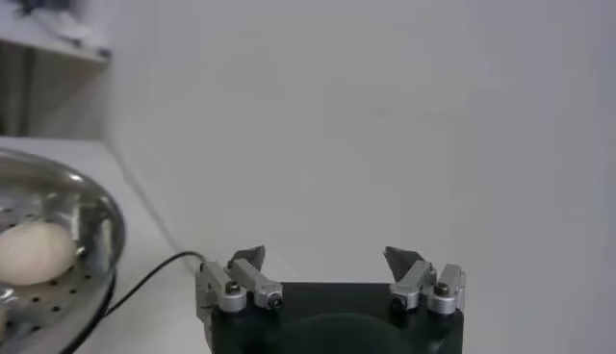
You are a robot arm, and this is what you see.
Input: does the spot at (541, 203) sit further than 70 cm away from the lens
Output: no
Input: How far does the spot at (250, 140) lie from the point of view of this shot? In centimetres, please. Digits only.
Output: 52.2
Input: Say the depth of the spot at (377, 290). In centimetres, please. Digits only.
Output: 15.7
Input: How far does the camera sit from the spot at (351, 189)? In centimetres, please. Digits only.
Output: 40.0
Input: What's the depth to the spot at (54, 290)? In centimetres, please. Digits only.
Output: 34.3
Input: What is the true 3D distance from the spot at (541, 203) to the spot at (351, 189)? In centimetres, please. Digits only.
Output: 19.6
